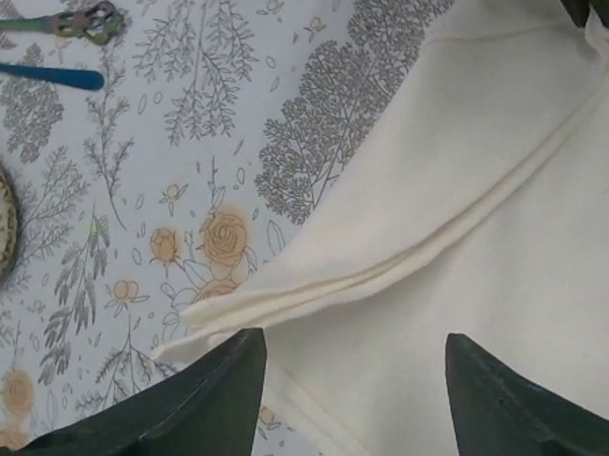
Operator: is the gripper right of the cloth @ (575,219)
Write 1 for yes and 0 for no.
Robot: 0
Operator: Looking at the image, is the teal-handled spoon @ (90,80) situated on the gripper's left or right?
Robot: left
Operator: Depth of the teal-handled spoon @ (90,80) from the viewer? In inches, please. No need to be exact.
Robot: 12 inches
Operator: I want to know how far the cloth @ (575,219) is from the camera. In inches, please. No need to be exact.
Robot: 8 inches
